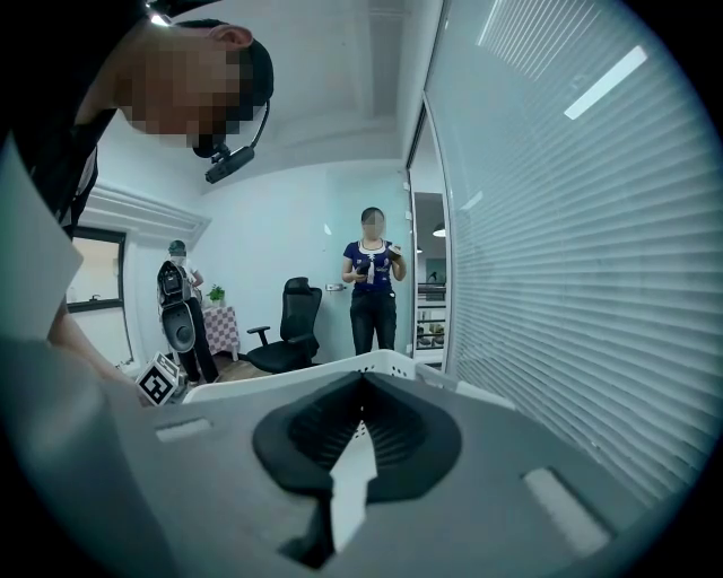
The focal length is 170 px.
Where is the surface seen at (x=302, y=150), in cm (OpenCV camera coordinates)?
(-89.2, -201.5, 201.8)

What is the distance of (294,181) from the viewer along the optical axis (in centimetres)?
192.4

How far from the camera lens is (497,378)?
445mm

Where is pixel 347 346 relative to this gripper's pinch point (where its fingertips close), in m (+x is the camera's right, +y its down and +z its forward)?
(-0.176, 0.622, 1.810)

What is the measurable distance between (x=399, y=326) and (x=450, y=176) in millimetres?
1506

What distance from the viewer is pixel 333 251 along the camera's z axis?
1901 millimetres

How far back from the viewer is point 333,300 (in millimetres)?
1912

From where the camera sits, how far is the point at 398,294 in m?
1.840

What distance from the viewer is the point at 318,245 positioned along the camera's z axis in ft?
6.299

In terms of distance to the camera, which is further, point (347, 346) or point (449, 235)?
point (347, 346)

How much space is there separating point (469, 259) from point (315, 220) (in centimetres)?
175.1

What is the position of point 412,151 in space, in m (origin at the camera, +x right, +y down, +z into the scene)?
(0.527, -1.446, 1.485)

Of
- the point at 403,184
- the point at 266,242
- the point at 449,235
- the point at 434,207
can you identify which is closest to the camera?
the point at 449,235

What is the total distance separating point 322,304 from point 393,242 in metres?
1.067

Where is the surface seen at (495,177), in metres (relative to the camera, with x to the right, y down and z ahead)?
(0.447, -0.373, 0.429)

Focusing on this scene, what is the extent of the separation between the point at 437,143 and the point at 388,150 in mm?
1519

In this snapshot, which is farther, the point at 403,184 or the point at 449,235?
the point at 403,184

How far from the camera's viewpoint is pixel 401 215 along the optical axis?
180.3 cm

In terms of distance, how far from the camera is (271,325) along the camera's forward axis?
2.026m

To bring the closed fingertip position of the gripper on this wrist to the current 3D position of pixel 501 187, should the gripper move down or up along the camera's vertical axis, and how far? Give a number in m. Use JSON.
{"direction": "up", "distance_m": 0.377}

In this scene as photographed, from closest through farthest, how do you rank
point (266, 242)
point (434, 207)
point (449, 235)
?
point (449, 235), point (266, 242), point (434, 207)

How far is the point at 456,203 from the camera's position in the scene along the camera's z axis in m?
0.716

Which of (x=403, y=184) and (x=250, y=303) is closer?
(x=403, y=184)

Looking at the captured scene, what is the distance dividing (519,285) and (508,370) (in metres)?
0.266

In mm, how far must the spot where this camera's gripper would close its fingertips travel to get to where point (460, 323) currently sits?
797

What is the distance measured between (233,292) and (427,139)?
339.6 centimetres

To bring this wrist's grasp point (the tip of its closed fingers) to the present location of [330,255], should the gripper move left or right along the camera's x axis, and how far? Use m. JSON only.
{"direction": "left", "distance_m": 0.366}
